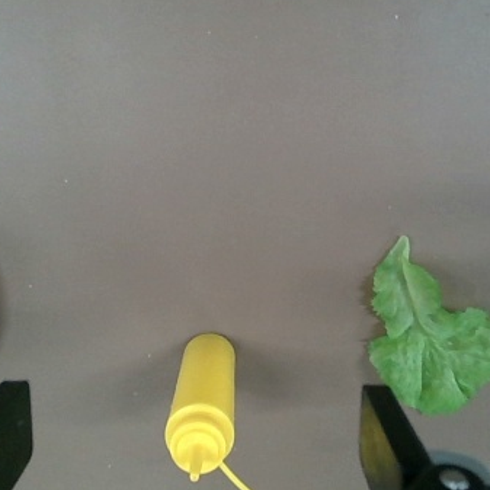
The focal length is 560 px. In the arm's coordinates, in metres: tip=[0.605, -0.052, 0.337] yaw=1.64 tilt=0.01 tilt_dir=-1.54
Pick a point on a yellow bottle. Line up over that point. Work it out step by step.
Yellow bottle: at (199, 426)
Where the gripper would land: (224, 216)
Gap right in the picture ≈ -0.015 m
Gap up in the picture ≈ -0.118 m
Picture right, in the arm's axes = (cos(yaw), sin(yaw)) = (cos(1.64), sin(1.64)) = (-0.069, 0.998)
Picture up, in the arm's axes = (-sin(yaw), cos(yaw)) = (-0.998, -0.069)
Move = gap right × picture right + gap up × picture up = -0.015 × (-0.069, 0.998) + (-0.118) × (-0.998, -0.069) = (0.119, -0.007) m
New position = tip + move = (0.605, -0.052) + (0.119, -0.007) = (0.724, -0.059) m
Length of the move = √(0.119² + (-0.007)²) = 0.119 m
Lined up already (within 0.02 m)? 0.119 ≥ 0.02, so no
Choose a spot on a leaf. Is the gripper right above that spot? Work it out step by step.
Leaf: at (439, 354)
Where the gripper would land: (224, 216)
Gap right in the picture ≈ 0.194 m
Gap up in the picture ≈ -0.129 m
Picture right, in the arm's axes = (cos(yaw), sin(yaw)) = (cos(1.64), sin(1.64)) = (-0.069, 0.998)
Picture up, in the arm's axes = (-sin(yaw), cos(yaw)) = (-0.998, -0.069)
Move = gap right × picture right + gap up × picture up = 0.194 × (-0.069, 0.998) + (-0.129) × (-0.998, -0.069) = (0.115, 0.203) m
New position = tip + move = (0.605, -0.052) + (0.115, 0.203) = (0.720, 0.151) m
Length of the move = √(0.115² + 0.203²) = 0.233 m
Lined up (within 0.02 m)? 0.233 ≥ 0.02, so no
